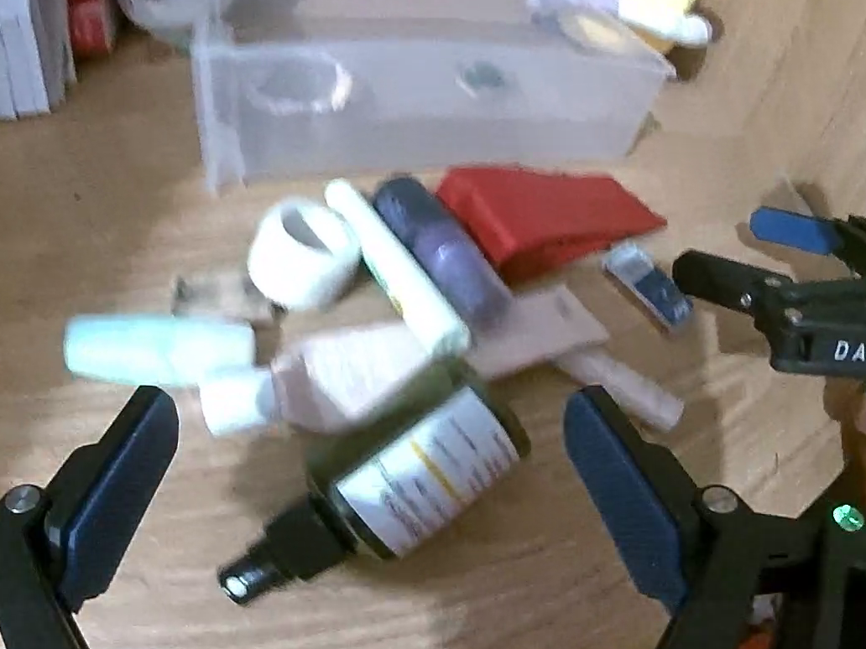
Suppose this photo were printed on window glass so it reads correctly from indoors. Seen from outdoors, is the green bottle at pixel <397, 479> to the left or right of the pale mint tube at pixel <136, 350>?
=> Left
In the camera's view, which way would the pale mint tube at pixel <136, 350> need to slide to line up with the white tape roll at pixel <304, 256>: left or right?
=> Right
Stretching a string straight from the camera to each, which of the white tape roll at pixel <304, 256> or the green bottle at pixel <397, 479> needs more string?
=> The white tape roll
